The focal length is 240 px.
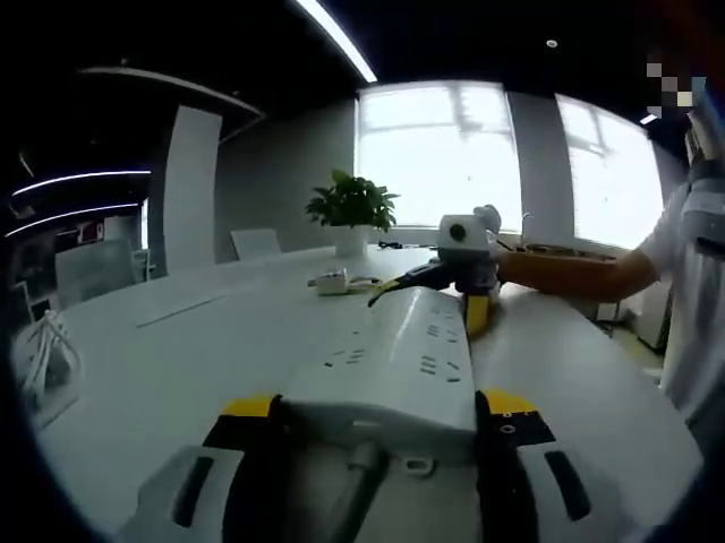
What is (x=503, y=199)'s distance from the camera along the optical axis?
6.606ft

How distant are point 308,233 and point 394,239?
100.1cm

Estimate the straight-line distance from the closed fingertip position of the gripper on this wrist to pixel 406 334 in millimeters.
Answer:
51

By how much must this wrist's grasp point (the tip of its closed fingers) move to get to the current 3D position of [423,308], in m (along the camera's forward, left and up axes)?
(0.096, -0.050, 0.028)

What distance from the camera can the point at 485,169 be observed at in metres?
1.996

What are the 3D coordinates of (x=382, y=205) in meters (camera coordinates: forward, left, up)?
(0.906, -0.040, 0.309)

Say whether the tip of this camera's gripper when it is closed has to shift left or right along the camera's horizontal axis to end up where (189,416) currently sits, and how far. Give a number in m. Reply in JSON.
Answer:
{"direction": "left", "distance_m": 0.111}

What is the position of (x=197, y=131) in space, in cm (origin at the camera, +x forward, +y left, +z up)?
(175.3, 199.2, 173.9)

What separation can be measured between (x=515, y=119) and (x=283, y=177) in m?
2.762

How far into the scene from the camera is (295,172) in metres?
2.526

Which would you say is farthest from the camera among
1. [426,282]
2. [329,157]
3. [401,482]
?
[329,157]

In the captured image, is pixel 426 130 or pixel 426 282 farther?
pixel 426 130

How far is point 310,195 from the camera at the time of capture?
2528mm

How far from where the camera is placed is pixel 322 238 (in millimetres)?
2601

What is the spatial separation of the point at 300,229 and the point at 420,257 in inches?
82.54

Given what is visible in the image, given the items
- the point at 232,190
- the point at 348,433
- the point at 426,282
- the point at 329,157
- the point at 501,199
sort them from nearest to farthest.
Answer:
1. the point at 348,433
2. the point at 426,282
3. the point at 501,199
4. the point at 329,157
5. the point at 232,190

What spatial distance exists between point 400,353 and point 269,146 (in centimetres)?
333.4

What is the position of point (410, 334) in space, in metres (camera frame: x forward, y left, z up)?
(0.166, -0.027, -0.036)

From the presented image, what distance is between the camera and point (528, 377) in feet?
0.463

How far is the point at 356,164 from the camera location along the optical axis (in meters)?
2.329

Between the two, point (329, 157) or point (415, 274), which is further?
point (329, 157)

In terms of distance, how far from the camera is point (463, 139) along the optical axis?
1982mm

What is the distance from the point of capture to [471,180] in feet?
6.785

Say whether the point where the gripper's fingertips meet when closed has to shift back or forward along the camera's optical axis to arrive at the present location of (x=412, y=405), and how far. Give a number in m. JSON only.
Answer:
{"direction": "back", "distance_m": 0.031}

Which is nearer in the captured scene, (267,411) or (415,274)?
(267,411)

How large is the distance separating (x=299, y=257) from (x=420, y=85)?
2.372m

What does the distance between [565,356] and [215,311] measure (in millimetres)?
429
